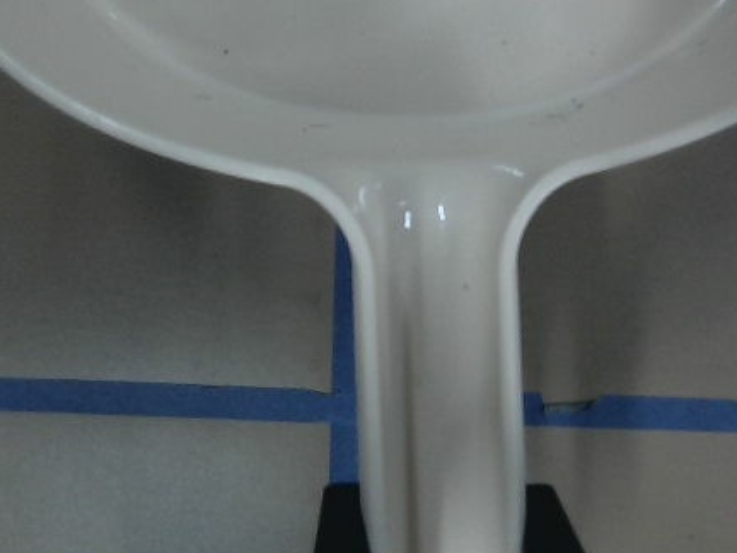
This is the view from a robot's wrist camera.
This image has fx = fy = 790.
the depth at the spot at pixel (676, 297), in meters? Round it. ~0.22 meters
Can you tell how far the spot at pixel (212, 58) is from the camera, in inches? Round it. ~8 inches
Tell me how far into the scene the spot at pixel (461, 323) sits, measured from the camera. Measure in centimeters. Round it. ~15 centimeters
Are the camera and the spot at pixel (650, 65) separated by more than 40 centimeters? Nope
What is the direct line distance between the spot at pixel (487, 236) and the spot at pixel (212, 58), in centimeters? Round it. ~9 centimeters
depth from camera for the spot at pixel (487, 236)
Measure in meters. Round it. ~0.15 meters
